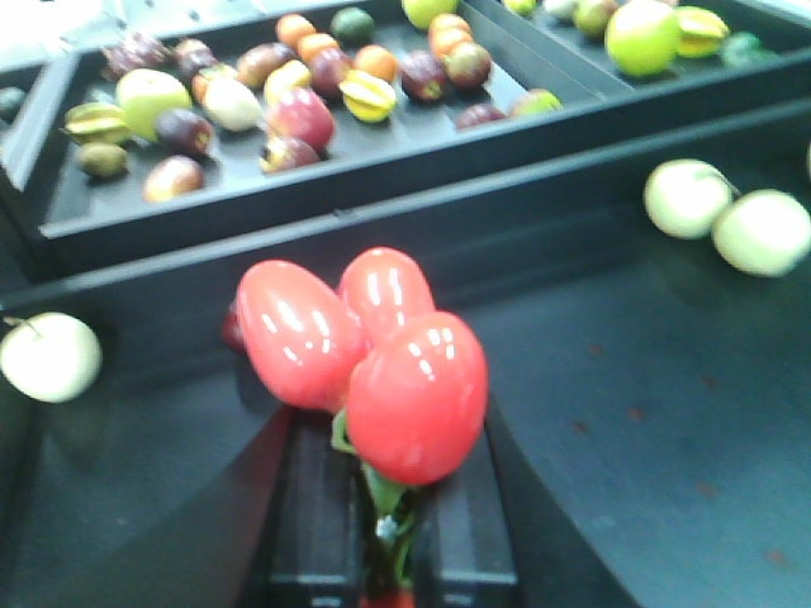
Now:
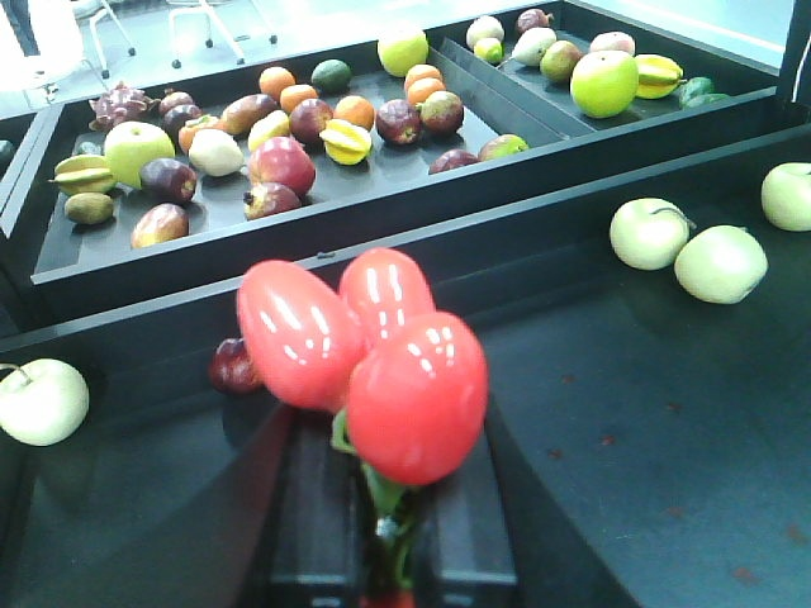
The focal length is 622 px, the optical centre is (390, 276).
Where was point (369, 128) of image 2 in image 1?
[391, 82]
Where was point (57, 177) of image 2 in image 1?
[69, 127]
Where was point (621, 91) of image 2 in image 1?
[661, 48]
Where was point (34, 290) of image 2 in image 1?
[45, 243]
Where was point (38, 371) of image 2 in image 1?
[47, 327]
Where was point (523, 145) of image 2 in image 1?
[555, 101]
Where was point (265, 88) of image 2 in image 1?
[282, 35]
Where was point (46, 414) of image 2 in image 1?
[56, 372]
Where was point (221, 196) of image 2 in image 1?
[236, 151]
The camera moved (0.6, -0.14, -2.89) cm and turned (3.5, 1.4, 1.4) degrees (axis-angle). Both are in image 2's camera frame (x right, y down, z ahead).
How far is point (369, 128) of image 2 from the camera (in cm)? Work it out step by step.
Match in image 1: (391, 82)
Lens distortion: small
Corrected for the turn = (391, 82) rotated by (-3.5, -1.4, -1.4) degrees = (372, 123)
Parallax in y = 123 - 128 = -5 px, too small to triangulate
Estimated depth ~ 112.3 cm
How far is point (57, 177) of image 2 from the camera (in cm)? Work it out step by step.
Match in image 1: (69, 127)
Lens distortion: small
Corrected for the turn = (69, 127) rotated by (-3.5, -1.4, -1.4) degrees = (51, 173)
Parallax in x = 51 - 57 = -6 px, too small to triangulate
Estimated depth ~ 105.2 cm
